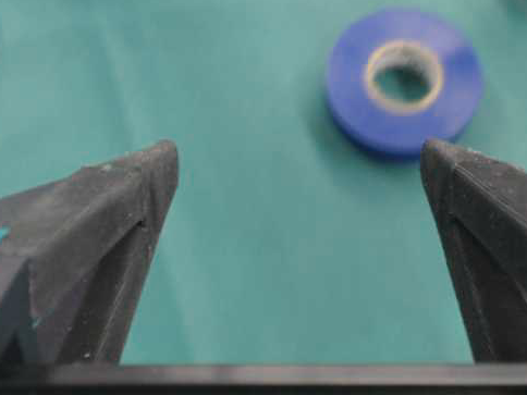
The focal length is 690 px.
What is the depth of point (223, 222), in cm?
32.2
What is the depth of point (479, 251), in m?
0.14
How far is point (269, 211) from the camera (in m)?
0.32
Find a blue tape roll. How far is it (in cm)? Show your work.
Pixel: (415, 40)
Opposite edges: (334, 49), (470, 117)
Size in the image = √((470 − 334)² + (117 − 49)²) = 152 px
Physical size ≈ 7.3 cm
Distance from the camera = focal length × physical size ÷ size in the image = 690 × 7.3 ÷ 152 = 33.1 cm
